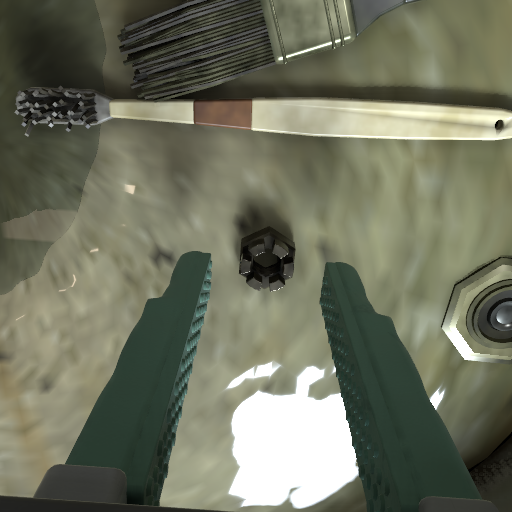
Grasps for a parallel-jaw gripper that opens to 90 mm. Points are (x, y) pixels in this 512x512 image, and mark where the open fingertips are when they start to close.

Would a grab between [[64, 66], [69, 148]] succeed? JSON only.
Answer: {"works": true}

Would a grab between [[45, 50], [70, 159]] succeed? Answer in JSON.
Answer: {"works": true}

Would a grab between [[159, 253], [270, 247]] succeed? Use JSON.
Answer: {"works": false, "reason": "finger_hits_object"}

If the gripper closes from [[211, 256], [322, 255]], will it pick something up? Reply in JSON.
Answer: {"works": true}

